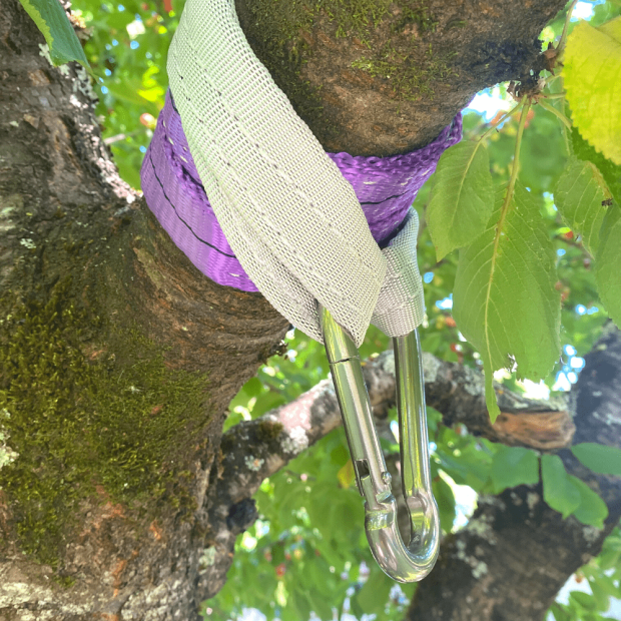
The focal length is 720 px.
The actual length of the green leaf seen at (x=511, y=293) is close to 0.100 metres.
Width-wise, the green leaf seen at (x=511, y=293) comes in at 0.045 metres.
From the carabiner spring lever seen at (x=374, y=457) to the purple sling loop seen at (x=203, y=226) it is 0.113 metres.
